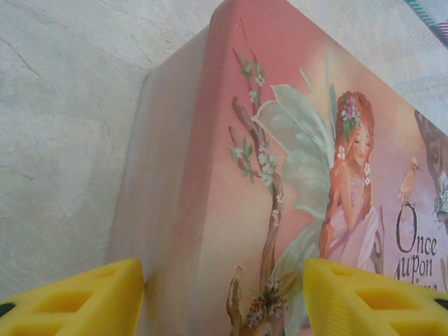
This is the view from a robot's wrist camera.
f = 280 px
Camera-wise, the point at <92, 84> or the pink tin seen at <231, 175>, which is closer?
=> the pink tin seen at <231, 175>
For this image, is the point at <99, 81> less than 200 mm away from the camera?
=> yes
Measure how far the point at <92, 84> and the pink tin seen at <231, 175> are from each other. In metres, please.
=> 0.097 m
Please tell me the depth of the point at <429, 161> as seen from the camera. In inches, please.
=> 6.6 in
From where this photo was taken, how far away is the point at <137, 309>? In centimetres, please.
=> 8.8 cm
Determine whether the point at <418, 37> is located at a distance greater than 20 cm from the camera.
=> yes
